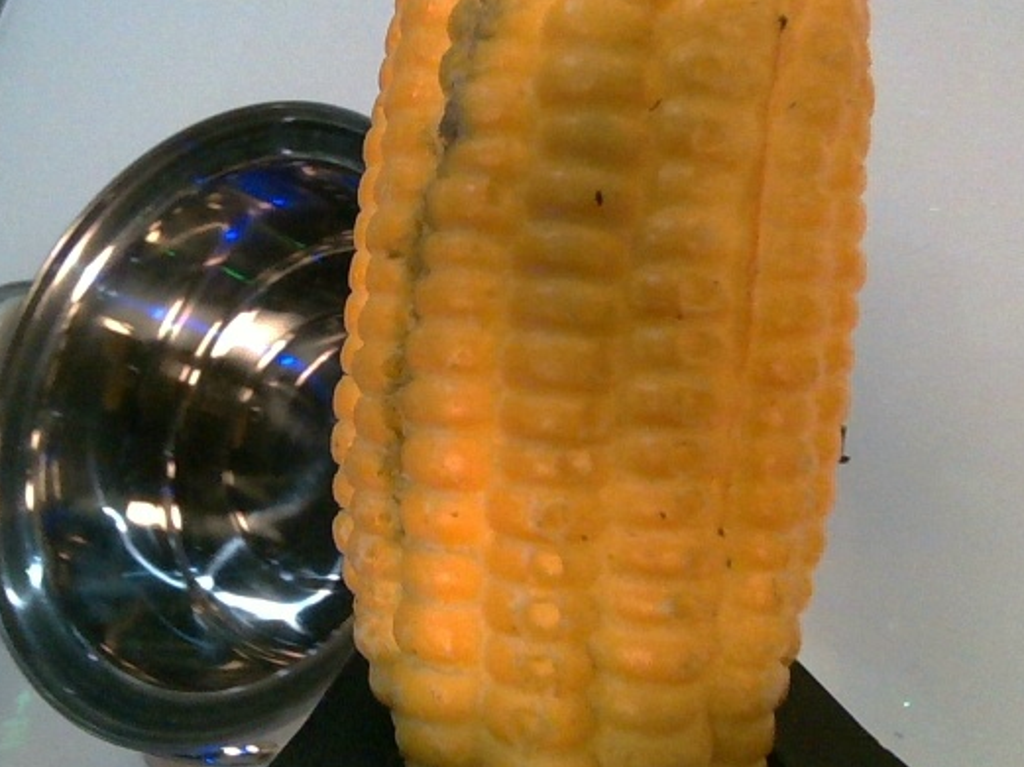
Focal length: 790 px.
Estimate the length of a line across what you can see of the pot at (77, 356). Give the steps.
Actual span ≈ 24.2 cm
Opposite edges: (159, 755), (175, 133)
Span in the image = √((175 − 159)² + (755 − 133)²) = 622 px
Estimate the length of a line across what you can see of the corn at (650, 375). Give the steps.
Actual span ≈ 4.5 cm
Opposite edges: (343, 358), (847, 387)
Span in the image = √((847 − 343)² + (387 − 358)²) = 505 px
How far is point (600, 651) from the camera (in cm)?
6.2
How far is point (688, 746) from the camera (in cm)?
6.2
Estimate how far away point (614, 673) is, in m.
0.06
